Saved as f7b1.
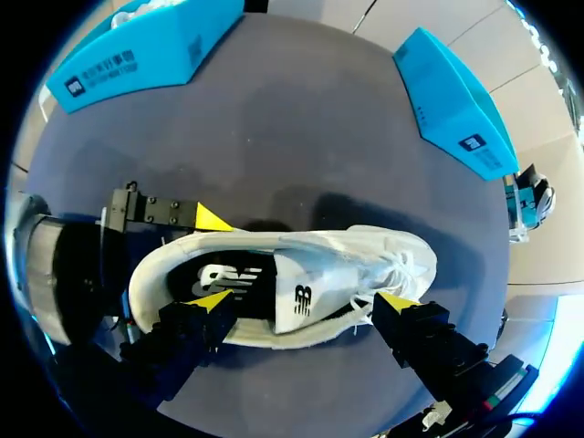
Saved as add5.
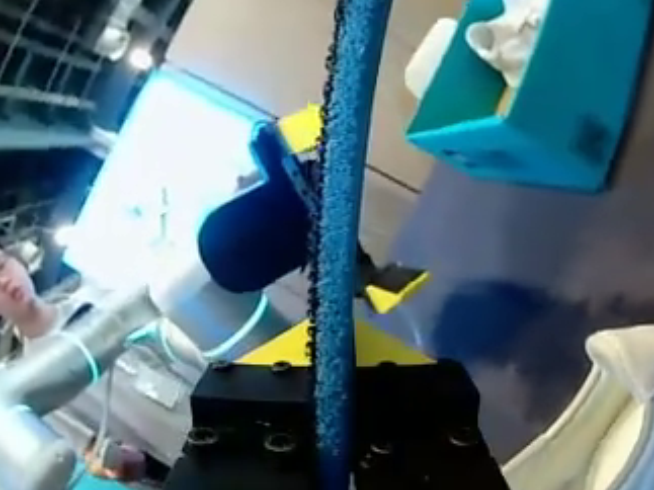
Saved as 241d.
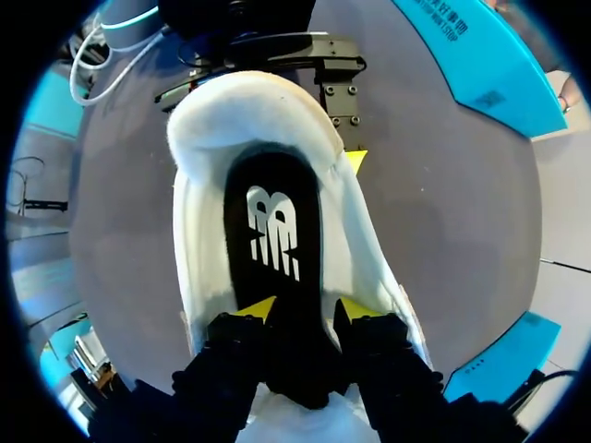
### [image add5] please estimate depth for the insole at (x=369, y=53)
Roughly 6.2 centimeters.

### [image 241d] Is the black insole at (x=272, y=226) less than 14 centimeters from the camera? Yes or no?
Yes.

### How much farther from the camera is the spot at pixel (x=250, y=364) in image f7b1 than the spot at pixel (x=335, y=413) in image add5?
9.4 centimeters.

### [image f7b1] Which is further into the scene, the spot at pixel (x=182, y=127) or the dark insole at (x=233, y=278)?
The spot at pixel (x=182, y=127).

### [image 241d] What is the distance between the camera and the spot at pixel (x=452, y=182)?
Roughly 16.3 centimeters.

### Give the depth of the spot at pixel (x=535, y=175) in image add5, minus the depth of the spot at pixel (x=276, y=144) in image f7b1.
24.8 centimeters.

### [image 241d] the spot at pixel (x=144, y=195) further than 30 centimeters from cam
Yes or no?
No.

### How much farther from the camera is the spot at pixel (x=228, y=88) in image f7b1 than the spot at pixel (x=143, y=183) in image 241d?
5.5 centimeters.

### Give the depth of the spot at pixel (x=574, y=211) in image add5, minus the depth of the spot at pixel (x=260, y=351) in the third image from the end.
23.6 centimeters.

